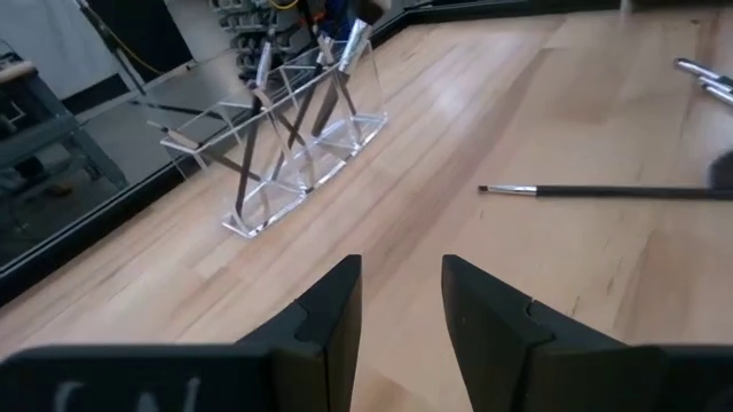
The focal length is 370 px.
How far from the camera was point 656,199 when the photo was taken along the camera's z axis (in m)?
0.21

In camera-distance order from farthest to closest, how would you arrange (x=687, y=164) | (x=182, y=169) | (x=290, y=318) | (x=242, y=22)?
(x=242, y=22)
(x=182, y=169)
(x=687, y=164)
(x=290, y=318)

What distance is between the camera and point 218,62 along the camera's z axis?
4.32m

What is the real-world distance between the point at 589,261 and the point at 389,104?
0.862 feet

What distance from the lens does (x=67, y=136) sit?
83.05 inches

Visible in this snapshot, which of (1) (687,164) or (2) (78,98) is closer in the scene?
(1) (687,164)

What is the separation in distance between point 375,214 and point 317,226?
0.04 metres

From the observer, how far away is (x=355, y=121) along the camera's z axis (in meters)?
0.37

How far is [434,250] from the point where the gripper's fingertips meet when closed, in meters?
0.12

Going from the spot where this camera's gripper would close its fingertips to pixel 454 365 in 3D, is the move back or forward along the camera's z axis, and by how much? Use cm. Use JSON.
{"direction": "forward", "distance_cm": 5.9}

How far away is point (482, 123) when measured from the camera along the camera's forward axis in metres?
0.32

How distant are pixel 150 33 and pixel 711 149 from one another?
4773mm

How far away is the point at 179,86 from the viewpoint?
3.96 metres

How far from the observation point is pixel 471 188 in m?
0.26

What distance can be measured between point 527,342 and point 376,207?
0.694 feet

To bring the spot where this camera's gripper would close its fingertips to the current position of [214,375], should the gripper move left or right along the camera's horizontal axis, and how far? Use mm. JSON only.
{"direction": "left", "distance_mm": 25}

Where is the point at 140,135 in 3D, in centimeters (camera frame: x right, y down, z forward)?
(-187.6, -60.5, 301.3)

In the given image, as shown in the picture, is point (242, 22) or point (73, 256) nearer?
point (73, 256)

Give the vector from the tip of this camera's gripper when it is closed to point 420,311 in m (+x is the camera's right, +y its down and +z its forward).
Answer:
(0.017, 0.035, 0.085)

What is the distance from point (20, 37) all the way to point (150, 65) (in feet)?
3.32

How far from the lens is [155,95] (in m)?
3.91

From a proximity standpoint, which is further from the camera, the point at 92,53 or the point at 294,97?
the point at 92,53

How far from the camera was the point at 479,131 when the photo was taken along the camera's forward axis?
312 millimetres

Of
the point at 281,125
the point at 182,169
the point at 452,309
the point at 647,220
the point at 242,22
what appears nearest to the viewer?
the point at 452,309

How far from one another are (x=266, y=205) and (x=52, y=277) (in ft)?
0.62

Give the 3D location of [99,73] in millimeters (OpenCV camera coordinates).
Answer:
(-2751, -1381, 3734)

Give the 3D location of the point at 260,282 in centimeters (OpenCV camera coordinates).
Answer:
(-7.1, 4.7, 24.1)
